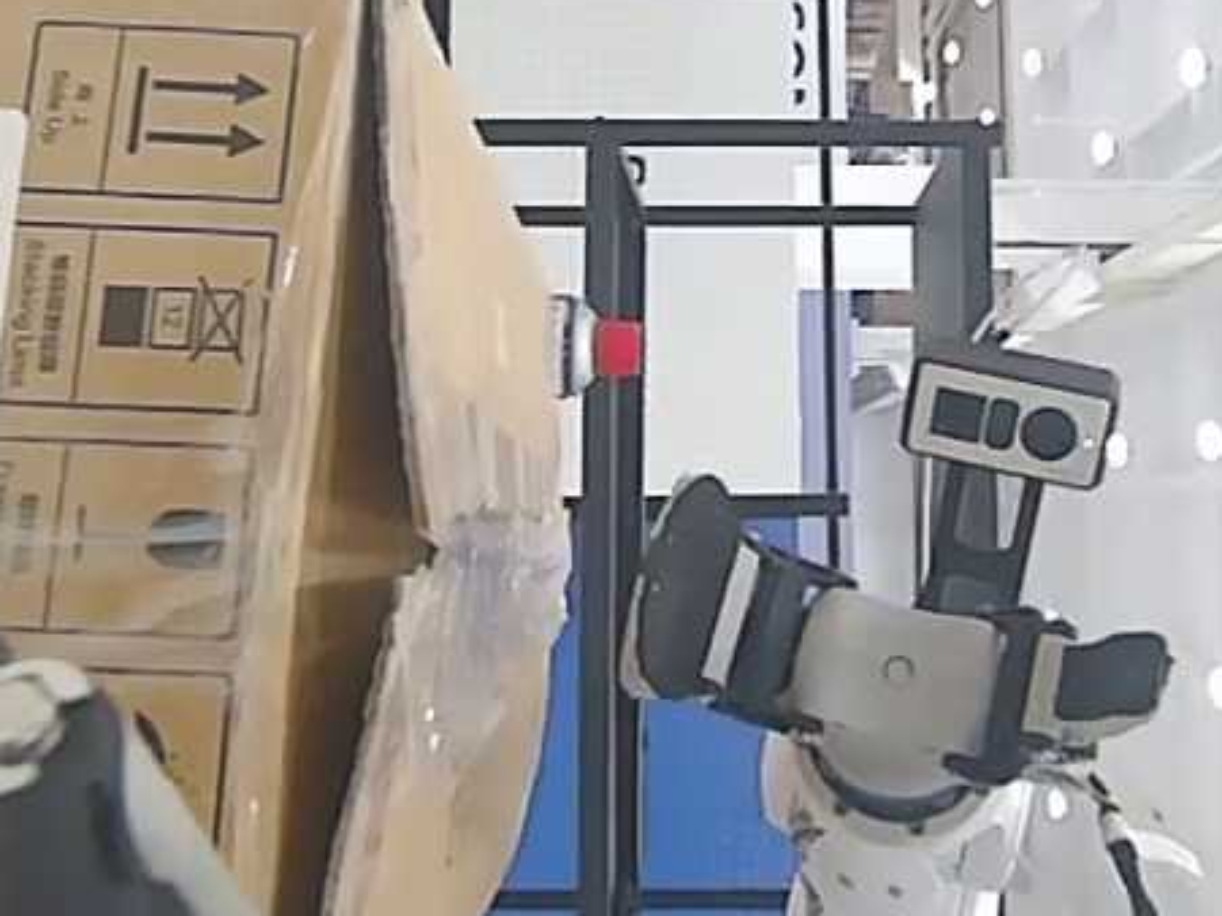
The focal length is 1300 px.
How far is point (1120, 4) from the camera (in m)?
6.762
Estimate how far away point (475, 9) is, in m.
3.362
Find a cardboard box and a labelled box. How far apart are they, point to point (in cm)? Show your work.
Cardboard box: at (128, 256), depth ≈ 21.7 cm
Labelled box: at (128, 107), depth ≈ 22.4 cm
Gap in the image plane ≈ 2.7 cm
Depth gap = 22.4 - 21.7 = 0.7 cm
Total distance = √(gap in the image plane² + depth gap²) = √(2.7² + 0.7²) = 2.8 cm
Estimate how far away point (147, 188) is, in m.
0.220
